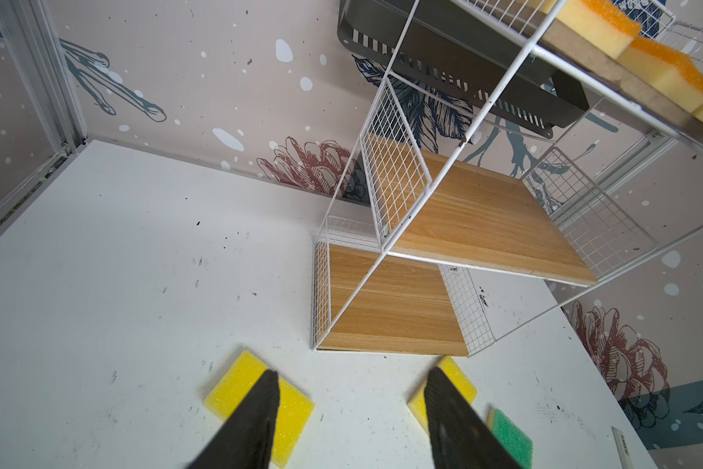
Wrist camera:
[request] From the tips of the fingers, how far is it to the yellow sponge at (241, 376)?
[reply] The yellow sponge at (241, 376) is located 296 millimetres from the end effector's fingertips.
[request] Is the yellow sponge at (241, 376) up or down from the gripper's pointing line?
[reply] To aim directly at the yellow sponge at (241, 376), the end effector must shift, in its own frame, down.
